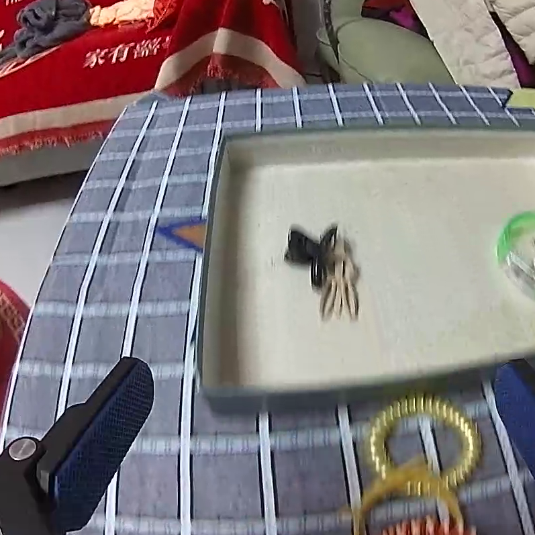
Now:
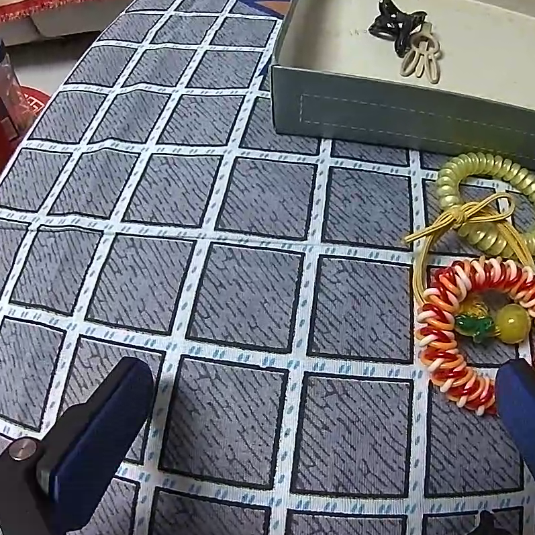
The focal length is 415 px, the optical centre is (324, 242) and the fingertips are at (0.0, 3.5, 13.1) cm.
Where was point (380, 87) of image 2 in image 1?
[297, 391]
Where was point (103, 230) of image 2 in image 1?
[105, 527]
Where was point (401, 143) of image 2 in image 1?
[330, 402]
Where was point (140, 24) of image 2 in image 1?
[70, 279]
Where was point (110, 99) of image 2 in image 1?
[65, 384]
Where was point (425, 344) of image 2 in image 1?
out of view
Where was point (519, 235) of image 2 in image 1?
[443, 478]
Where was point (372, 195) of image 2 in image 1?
[310, 470]
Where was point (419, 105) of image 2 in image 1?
[336, 392]
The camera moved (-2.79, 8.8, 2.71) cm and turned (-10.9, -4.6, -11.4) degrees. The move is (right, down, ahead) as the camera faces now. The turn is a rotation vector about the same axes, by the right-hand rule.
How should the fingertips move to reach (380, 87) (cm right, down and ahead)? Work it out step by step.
Same point in image 1: (297, 391)
Lens distortion: small
With the camera's turn undone = (297, 391) rotated by (10.9, 4.6, 11.4) degrees = (311, 302)
Parallax in y = 302 - 87 = 215 px
Pixels from centre = 302 - 242 = 60 px
Depth = (focal length × move down - pixels from centre × move ahead) / parallax = (415 × 8.8 - 60 × 2.71) / 215 = (3652 - 162.6) / 215 = 3489.4 / 215 = 16.2 cm
Right of the camera ≈ 2.3 cm
Down from the camera ≈ -6.4 cm
Offset = (right, down, depth) - fingertips = (2.3, -6.4, 16.2) - (0.0, 3.5, 13.1) = (2.3, -9.9, 3.1) cm
Between the fingers? no
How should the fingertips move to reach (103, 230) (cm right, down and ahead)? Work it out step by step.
Same point in image 1: (105, 527)
Lens distortion: too large to triangulate
Estimated depth ≈ 14.5 cm
Right of the camera ≈ -8.6 cm
Down from the camera ≈ -0.5 cm
Offset = (right, down, depth) - fingertips = (-8.6, -0.5, 14.5) - (0.0, 3.5, 13.1) = (-8.6, -4.0, 1.4) cm
Between the fingers? no
